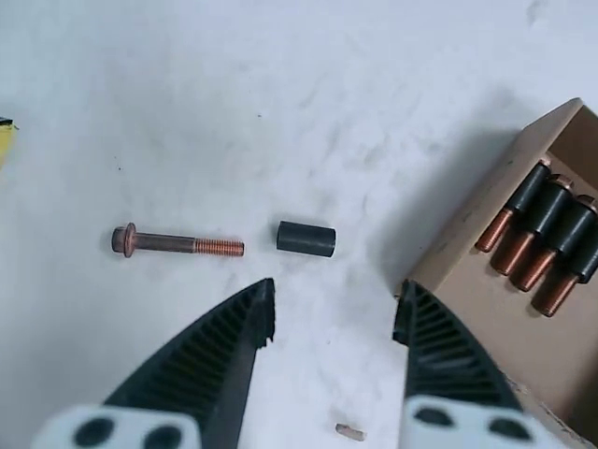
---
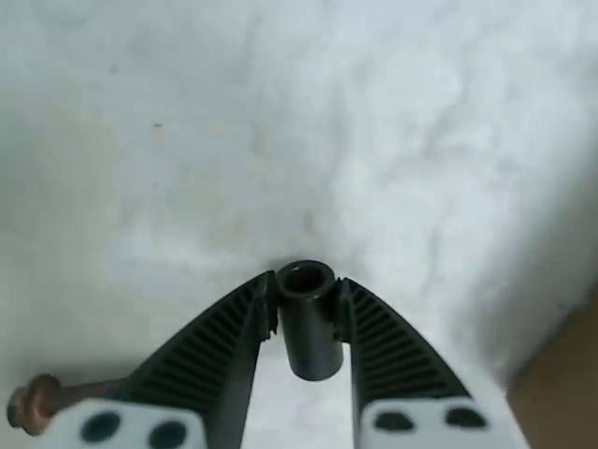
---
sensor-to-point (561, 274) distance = 0.126 m
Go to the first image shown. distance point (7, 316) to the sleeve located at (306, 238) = 0.179 m
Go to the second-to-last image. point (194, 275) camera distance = 0.255 m
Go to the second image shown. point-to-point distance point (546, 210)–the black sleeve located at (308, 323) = 0.074 m
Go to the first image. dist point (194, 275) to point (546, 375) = 0.226 m
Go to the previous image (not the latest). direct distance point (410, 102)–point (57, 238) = 0.237 m
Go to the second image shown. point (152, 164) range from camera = 0.120 m
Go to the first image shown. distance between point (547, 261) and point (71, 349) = 0.289 m
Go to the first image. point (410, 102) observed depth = 0.282 m
